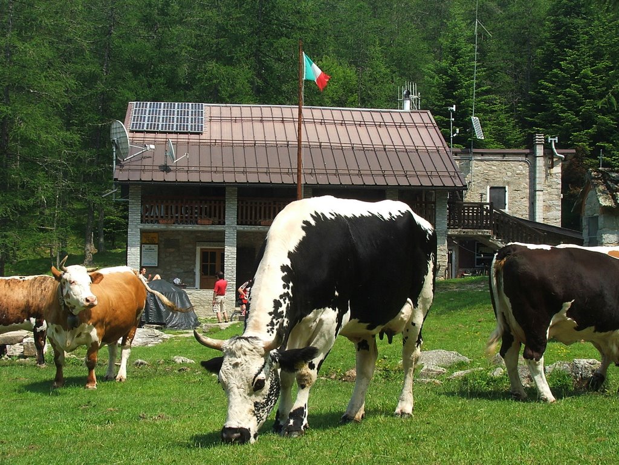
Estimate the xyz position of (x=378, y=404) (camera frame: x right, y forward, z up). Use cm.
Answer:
(80, 884, -198)

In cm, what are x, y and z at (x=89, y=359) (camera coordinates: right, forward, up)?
(-323, 1129, -187)

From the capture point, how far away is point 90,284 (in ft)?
37.5

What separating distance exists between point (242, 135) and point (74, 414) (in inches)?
1026

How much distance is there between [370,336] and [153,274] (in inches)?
1007

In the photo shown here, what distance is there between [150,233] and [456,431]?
27179 millimetres

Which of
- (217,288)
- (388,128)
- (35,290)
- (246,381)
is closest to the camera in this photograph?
(246,381)

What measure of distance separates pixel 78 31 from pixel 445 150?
2288cm

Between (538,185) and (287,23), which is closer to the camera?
(538,185)

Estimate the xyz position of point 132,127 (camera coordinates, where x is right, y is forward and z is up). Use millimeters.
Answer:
(-7793, 33781, 4607)

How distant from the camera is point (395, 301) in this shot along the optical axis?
792cm

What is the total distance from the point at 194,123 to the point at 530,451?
1180 inches

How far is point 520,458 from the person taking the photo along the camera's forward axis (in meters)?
5.66

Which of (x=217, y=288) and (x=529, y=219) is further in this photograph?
(x=529, y=219)

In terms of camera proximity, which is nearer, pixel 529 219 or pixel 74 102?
pixel 529 219

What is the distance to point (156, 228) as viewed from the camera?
31703mm

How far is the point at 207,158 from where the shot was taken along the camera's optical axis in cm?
3238

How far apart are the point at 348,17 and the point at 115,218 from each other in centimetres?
3021

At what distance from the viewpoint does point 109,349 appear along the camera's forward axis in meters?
12.4

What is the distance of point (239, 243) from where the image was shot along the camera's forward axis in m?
34.5

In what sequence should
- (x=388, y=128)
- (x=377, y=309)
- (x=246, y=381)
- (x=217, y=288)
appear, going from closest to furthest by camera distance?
1. (x=246, y=381)
2. (x=377, y=309)
3. (x=217, y=288)
4. (x=388, y=128)

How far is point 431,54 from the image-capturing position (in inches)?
2749

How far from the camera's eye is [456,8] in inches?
2724
